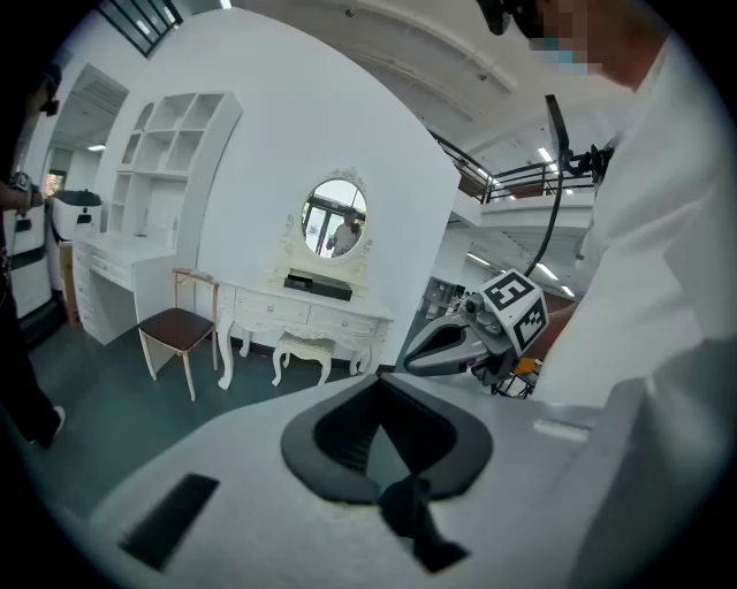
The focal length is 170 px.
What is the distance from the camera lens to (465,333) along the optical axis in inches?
8.21

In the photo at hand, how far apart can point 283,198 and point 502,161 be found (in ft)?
14.987

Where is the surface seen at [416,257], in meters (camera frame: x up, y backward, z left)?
(0.346, -1.573, -0.411)

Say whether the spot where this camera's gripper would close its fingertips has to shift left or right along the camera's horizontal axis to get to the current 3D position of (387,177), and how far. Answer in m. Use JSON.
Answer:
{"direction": "right", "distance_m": 0.120}

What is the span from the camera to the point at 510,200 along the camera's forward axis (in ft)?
8.103

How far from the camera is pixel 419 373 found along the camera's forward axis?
0.193 metres

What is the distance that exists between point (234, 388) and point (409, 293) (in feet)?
5.655

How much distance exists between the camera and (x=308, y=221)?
1.271 meters

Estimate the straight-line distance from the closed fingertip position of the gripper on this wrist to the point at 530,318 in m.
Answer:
0.182

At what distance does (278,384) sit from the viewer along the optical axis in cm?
126.3

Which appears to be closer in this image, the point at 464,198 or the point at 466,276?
the point at 464,198

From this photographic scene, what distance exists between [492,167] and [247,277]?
4.969m

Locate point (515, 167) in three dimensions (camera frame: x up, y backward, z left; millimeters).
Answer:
(2871, -2718, -3231)

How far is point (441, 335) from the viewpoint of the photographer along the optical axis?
23.6cm

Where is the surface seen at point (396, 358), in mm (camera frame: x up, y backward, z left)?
(-729, -1880, -277)

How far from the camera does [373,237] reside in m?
1.421

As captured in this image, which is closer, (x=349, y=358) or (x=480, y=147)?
(x=349, y=358)

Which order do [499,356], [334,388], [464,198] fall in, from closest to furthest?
[334,388]
[499,356]
[464,198]

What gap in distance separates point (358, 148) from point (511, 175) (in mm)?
3917

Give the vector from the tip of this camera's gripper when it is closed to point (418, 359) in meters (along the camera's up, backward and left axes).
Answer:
(-0.029, -0.097, -0.050)

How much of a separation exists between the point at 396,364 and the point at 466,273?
4.260m

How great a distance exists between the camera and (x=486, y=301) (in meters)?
0.194

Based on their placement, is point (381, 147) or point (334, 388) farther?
point (381, 147)

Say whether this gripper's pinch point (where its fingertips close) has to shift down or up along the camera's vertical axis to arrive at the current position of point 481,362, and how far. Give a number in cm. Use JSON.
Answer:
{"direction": "down", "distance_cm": 3.6}

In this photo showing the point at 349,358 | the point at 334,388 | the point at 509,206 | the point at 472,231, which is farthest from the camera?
the point at 472,231

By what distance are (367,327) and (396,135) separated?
1.616 metres

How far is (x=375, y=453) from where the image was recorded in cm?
97.7
